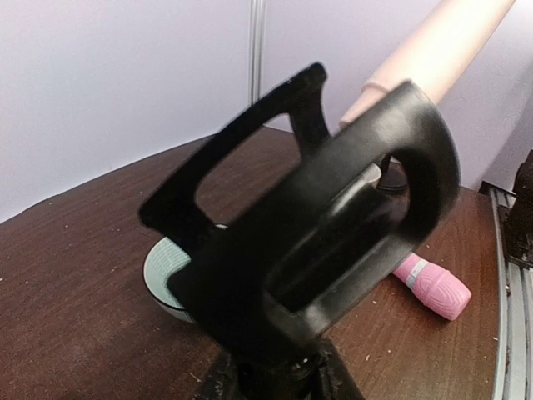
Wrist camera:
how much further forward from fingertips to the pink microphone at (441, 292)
Looks like 121 mm.
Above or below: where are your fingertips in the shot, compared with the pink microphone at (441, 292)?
In the shot, the fingertips are below the pink microphone at (441, 292).
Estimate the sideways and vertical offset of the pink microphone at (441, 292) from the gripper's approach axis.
Move the gripper 166 mm right and 88 mm down.
